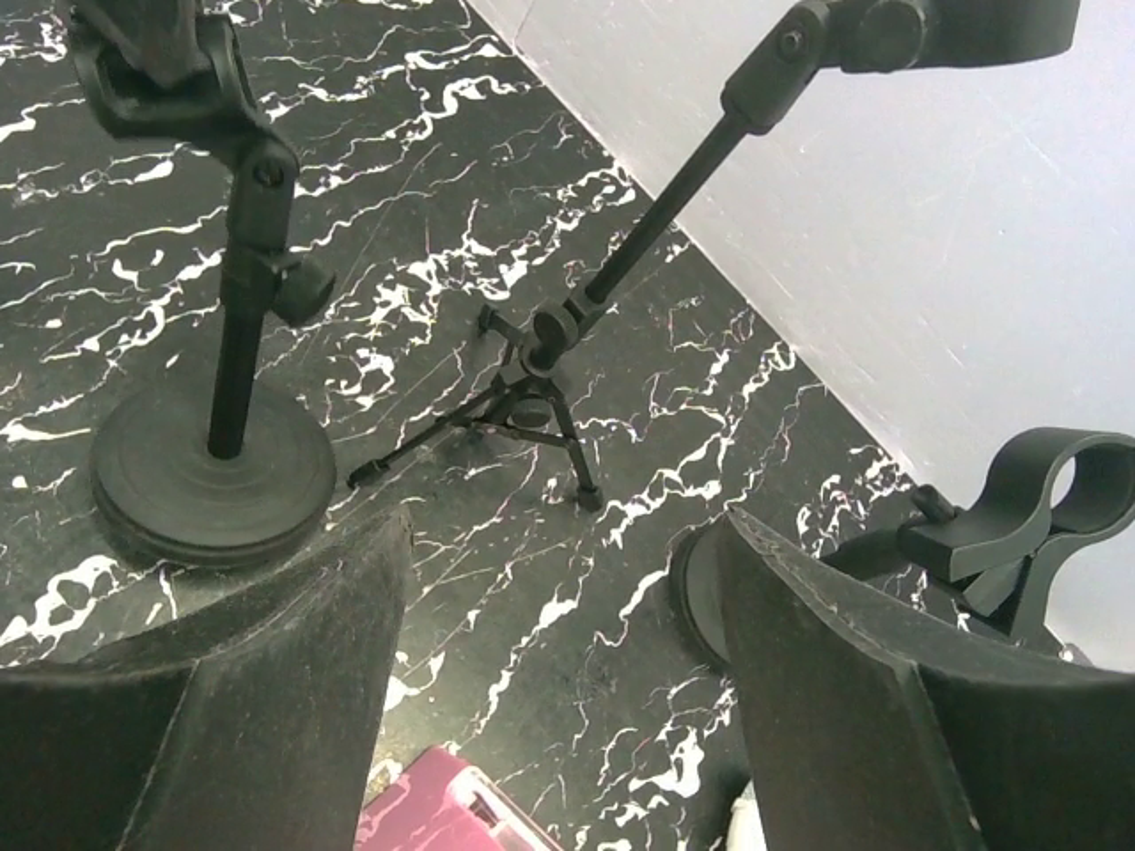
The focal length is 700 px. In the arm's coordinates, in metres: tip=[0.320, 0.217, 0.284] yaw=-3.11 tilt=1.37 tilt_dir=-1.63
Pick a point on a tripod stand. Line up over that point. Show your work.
Tripod stand: pixel (857, 36)
Where the gripper would land: (352, 686)
Gap right in the picture ≈ 0.062 m
Gap up in the picture ≈ 0.132 m
Picture right, in the arm's axes = (cos(yaw), sin(yaw)) = (cos(-3.11), sin(-3.11)) = (-1.000, -0.032)
Picture up, in the arm's axes = (-sin(yaw), cos(yaw)) = (0.032, -1.000)
Move = gap right * picture right + gap up * picture up = 0.062 * (-1.000, -0.032) + 0.132 * (0.032, -1.000) = (-0.058, -0.134) m
Target = tip + move = (0.320, 0.217) + (-0.058, -0.134) = (0.262, 0.083) m
Distance to move = sqrt((-0.058)^2 + (-0.134)^2) = 0.146 m
Already lined up (within 0.02 m)? 0.146 >= 0.02, so no
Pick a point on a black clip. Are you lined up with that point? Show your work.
Black clip: pixel (999, 550)
Where the gripper would land: (352, 686)
Gap right in the picture ≈ 0.224 m
Gap up in the picture ≈ 0.041 m
Picture right, in the arm's axes = (cos(yaw), sin(yaw)) = (cos(-3.11), sin(-3.11)) = (-1.000, -0.032)
Picture up, in the arm's axes = (-sin(yaw), cos(yaw)) = (0.032, -1.000)
Move = gap right * picture right + gap up * picture up = 0.224 * (-1.000, -0.032) + 0.041 * (0.032, -1.000) = (-0.223, -0.048) m
Target = tip + move = (0.320, 0.217) + (-0.223, -0.048) = (0.097, 0.169) m
Distance to move = sqrt((-0.223)^2 + (-0.048)^2) = 0.228 m
Lined up (within 0.02 m)? 0.228 >= 0.02, so no
